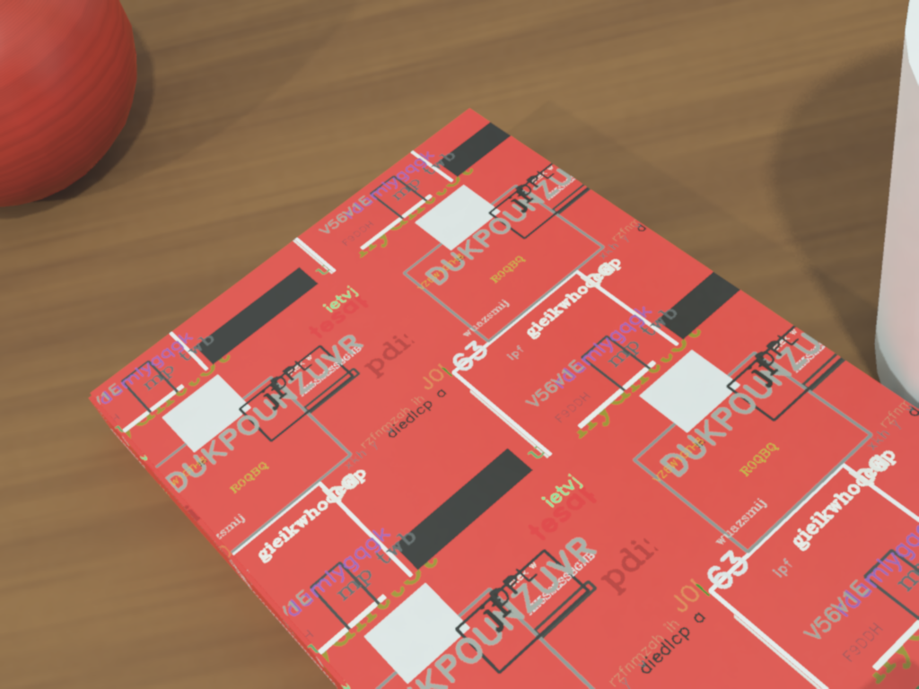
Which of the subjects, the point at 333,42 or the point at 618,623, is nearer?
the point at 618,623

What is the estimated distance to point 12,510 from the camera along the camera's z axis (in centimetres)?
32.0

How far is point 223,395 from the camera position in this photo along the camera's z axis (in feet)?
1.008

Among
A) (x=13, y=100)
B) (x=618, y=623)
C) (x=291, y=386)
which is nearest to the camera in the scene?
(x=618, y=623)

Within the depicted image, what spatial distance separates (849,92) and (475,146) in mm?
100

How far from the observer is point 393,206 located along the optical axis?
333 millimetres

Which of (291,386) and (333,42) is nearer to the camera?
(291,386)

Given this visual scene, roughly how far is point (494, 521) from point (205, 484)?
0.066 m

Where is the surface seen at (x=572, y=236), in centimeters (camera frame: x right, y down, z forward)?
(2.7, -2.6, 31.6)

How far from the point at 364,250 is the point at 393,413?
0.163ft

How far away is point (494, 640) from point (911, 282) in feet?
0.346

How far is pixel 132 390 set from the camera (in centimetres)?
31.3

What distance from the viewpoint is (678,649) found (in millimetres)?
250

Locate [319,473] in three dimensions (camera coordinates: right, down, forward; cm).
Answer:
(-3.0, 2.8, 28.9)

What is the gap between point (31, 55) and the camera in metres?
0.333

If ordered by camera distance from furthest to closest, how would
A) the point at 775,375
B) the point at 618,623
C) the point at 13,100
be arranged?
the point at 13,100 > the point at 775,375 > the point at 618,623

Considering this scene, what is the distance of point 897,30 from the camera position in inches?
14.17

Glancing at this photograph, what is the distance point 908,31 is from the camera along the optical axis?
230 millimetres

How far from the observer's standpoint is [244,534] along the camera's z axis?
28.4 cm

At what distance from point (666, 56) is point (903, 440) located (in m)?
0.147

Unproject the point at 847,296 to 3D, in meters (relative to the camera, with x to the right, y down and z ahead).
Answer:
(0.091, -0.011, 0.311)

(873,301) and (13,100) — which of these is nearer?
(873,301)
